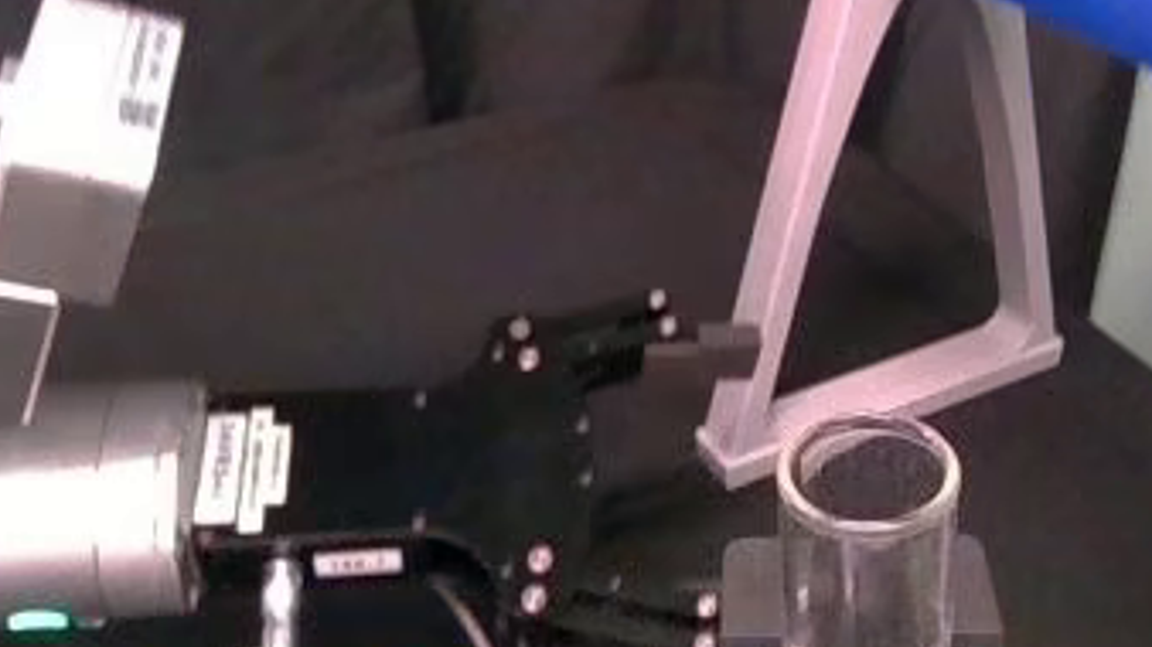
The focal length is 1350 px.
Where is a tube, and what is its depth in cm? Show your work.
Location: (864, 478)
Edges: (785, 633), (949, 633)
Span in pixels = 949 - 785 = 164 px
Physical span ≈ 1.6 cm
Depth = focal length × physical span / span in pixels = 1350 × 1.6 / 164 = 13.2 cm
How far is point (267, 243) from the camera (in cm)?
67.5
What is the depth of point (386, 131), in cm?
79.0
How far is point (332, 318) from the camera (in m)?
0.619
